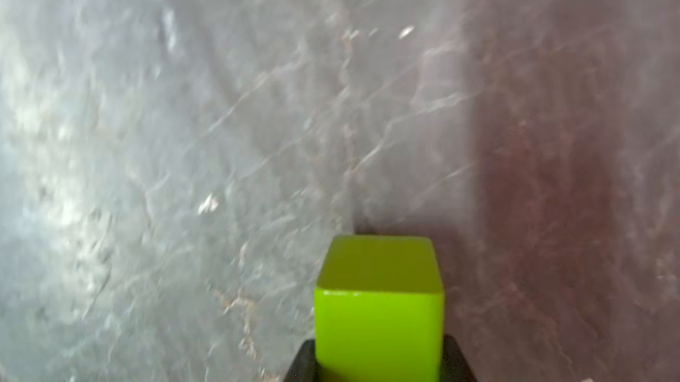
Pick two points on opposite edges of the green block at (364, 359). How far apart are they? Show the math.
Real size ≈ 2.8 cm
Edges: (316, 359), (440, 359)
Apparent size = 440 - 316 = 124 px
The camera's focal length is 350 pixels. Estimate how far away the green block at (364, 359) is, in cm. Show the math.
Depth = focal length * real size / apparent size = 350 * 2.8 / 124 = 7.9 cm
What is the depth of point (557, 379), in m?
0.160
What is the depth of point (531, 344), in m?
0.152
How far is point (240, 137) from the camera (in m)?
0.107
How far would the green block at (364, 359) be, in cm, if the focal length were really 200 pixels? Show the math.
Depth = focal length * real size / apparent size = 200 * 2.8 / 124 = 4.5 cm
